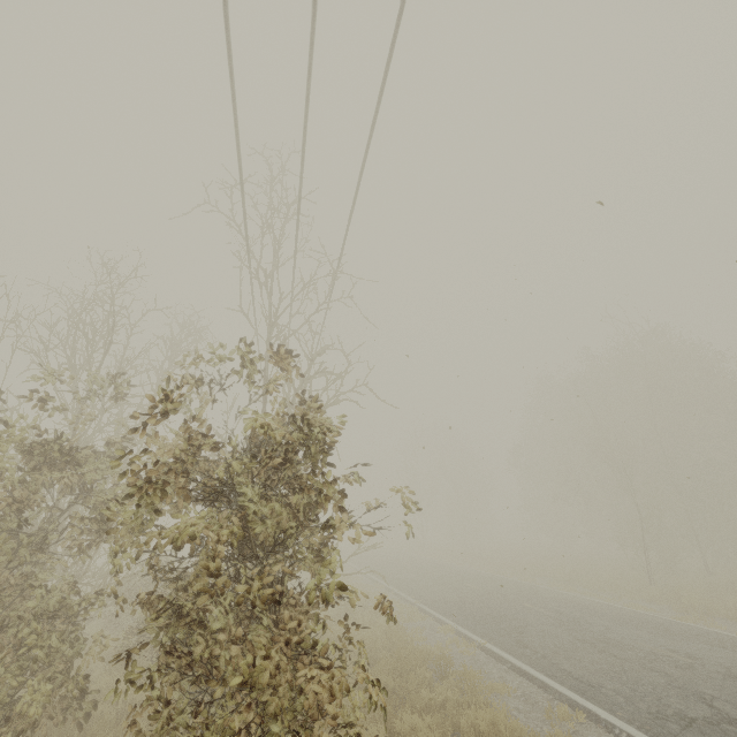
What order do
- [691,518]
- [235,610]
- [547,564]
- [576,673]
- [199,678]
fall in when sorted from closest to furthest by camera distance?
[199,678] → [235,610] → [576,673] → [691,518] → [547,564]

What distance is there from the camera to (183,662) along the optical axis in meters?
3.25

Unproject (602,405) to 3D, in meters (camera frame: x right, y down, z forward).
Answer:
(18.23, 2.91, 28.67)

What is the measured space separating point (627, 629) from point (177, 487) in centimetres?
1411

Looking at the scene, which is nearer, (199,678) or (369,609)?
(199,678)

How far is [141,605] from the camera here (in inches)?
149

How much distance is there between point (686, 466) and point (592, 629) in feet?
56.0

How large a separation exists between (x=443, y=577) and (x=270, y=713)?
21.0m

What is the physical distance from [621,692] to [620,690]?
10 centimetres

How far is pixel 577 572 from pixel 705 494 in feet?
32.3

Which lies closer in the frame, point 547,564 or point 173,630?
point 173,630

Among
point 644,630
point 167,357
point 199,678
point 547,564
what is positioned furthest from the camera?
point 547,564

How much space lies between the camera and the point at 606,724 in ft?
21.2

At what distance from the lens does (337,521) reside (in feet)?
9.37

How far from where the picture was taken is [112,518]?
332 centimetres

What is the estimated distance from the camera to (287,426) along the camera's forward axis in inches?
197

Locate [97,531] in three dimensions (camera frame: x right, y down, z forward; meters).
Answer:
(-4.13, 2.48, 5.61)

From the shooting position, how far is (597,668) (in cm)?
848

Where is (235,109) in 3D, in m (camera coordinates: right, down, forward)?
(-2.45, -4.75, 6.78)

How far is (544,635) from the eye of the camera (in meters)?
10.8
